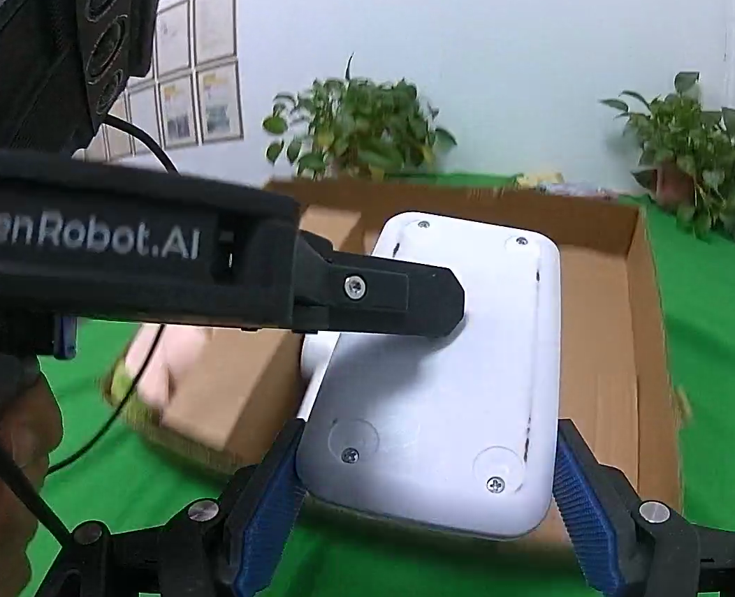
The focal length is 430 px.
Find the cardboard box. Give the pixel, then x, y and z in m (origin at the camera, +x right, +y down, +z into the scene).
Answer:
(645, 358), at (0.239, 0.052, 0.312)

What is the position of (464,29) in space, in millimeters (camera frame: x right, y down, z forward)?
(262, -806, 1071)

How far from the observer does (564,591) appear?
21.8 cm

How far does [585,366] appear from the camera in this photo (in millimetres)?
352

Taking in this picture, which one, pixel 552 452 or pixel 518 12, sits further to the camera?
pixel 518 12

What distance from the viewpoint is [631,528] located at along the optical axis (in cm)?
6.4

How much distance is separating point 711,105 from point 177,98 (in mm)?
1993

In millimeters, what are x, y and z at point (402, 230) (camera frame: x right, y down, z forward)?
(12, -24, 153)

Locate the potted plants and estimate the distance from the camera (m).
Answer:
(694, 156), 0.761 m

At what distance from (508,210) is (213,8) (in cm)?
156.4

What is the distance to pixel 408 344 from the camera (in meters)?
0.125

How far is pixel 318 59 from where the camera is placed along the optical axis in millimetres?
1283

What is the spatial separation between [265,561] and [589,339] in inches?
14.91

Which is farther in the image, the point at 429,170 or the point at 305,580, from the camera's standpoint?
the point at 429,170

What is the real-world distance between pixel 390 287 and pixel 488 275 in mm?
51

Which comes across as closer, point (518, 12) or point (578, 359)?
point (578, 359)

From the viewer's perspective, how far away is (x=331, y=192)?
0.535m

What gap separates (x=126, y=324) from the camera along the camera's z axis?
1.922 feet

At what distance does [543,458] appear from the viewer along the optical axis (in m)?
0.101
